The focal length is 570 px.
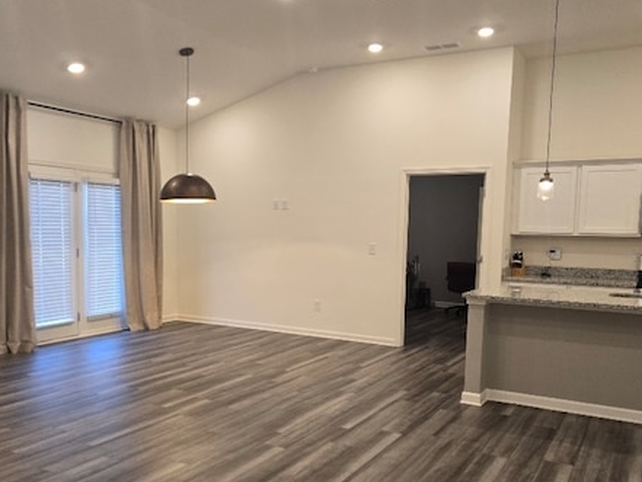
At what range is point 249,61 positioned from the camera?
687 centimetres

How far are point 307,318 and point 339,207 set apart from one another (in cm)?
152

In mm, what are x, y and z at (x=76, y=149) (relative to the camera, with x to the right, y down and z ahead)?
(-3072, -1146, 7158)

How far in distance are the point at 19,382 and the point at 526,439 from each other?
4.32 meters

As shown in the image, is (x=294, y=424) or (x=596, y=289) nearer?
(x=294, y=424)

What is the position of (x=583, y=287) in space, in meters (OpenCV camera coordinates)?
(2.62, 0.47, 5.86)

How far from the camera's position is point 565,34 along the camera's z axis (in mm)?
5995

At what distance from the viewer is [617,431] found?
166 inches

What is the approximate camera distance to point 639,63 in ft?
21.0

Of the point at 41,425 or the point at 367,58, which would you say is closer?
the point at 41,425

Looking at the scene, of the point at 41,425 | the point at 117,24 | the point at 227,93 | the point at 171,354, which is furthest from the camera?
the point at 227,93

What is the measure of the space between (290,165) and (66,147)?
9.22 feet

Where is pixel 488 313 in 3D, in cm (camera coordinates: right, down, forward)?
(142, 62, 492)

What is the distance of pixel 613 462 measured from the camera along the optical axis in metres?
3.65

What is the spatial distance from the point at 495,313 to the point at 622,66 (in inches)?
135

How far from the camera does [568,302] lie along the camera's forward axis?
4.39m

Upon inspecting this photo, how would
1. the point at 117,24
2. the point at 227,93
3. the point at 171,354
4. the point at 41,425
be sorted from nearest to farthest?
the point at 41,425, the point at 117,24, the point at 171,354, the point at 227,93

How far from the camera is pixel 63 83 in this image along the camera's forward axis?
631cm

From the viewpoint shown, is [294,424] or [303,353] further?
[303,353]

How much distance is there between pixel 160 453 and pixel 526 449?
7.87 feet

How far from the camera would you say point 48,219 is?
6.83 metres

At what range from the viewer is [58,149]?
694 centimetres

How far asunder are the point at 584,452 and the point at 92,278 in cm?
602
